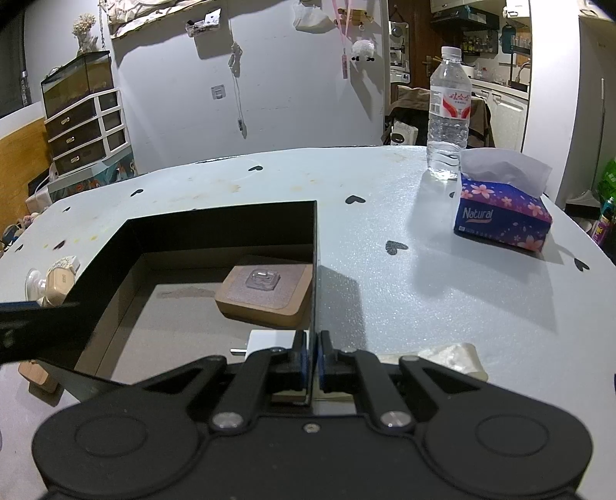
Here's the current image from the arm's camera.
Which has the larger distance to the camera, the spot at (262,321) or the spot at (324,97)?
=> the spot at (324,97)
Measure the spot at (413,217) to the spot at (151,146), straight line. Roughly is fine. Write numbers in words.
=> one hundred twenty-one centimetres
Please report the distance between the lens and the spot at (198,49). Roughly is fine. Write numbers in words.
=> eighty-one centimetres
is the spot at (413,217) more distant from the lens than the spot at (151,146)
=> no
Camera-to-spot at (222,174) range? Roughly is fine. Write numbers in words.
=> fifty centimetres
So is the spot at (84,214) further from the camera than 20 centimetres, would you say?
=> yes
What is the distance between the spot at (198,49) and the spot at (262,321), measured point to point? Roughly is fine. Write numbers in words.
=> one hundred fifteen centimetres
Could you tell me how far apart the spot at (222,174) and the spot at (324,97) really are? Roughly is fine. Write numbers in words.
=> seventy-two centimetres
